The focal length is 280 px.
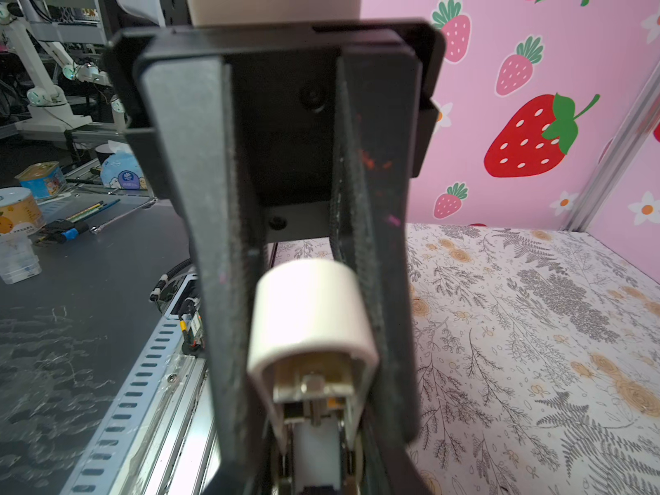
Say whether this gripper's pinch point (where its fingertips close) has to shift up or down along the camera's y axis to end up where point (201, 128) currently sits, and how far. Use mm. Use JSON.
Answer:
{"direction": "up", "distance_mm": 71}

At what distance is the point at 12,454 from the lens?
0.796 ft

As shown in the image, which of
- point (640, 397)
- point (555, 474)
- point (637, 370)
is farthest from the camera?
point (637, 370)

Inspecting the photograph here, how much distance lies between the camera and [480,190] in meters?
0.68

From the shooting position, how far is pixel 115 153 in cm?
65.6

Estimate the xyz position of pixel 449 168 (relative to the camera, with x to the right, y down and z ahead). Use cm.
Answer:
(27.0, -17.0, 64.4)

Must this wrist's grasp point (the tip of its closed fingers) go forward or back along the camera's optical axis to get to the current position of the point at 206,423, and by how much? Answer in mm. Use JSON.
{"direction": "forward", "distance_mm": 185}

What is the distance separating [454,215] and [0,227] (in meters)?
0.92

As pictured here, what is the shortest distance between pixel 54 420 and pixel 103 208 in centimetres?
44.5

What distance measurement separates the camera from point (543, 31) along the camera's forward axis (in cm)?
51.1

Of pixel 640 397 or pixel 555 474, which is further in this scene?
pixel 640 397

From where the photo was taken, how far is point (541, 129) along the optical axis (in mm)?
606

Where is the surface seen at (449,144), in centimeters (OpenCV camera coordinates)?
(26.0, -21.1, 61.6)

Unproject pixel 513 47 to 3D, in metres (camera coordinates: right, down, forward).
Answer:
(0.339, -0.349, 0.523)

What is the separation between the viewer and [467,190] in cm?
67.6

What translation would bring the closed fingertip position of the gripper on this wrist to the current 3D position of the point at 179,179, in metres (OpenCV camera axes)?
(-0.023, -0.060, -0.044)

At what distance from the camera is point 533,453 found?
0.958 ft

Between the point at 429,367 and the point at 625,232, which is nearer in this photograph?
the point at 429,367

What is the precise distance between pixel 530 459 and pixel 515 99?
1.904 feet

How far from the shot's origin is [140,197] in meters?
0.63

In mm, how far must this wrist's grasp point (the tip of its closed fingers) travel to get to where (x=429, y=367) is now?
306

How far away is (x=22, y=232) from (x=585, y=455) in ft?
2.81

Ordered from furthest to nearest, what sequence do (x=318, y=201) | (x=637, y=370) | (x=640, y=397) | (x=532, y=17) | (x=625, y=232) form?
(x=625, y=232) → (x=532, y=17) → (x=637, y=370) → (x=640, y=397) → (x=318, y=201)

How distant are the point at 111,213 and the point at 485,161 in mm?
825

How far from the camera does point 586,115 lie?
23.42 inches

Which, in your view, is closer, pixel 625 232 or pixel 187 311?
pixel 187 311

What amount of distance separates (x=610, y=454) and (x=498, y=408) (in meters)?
0.10
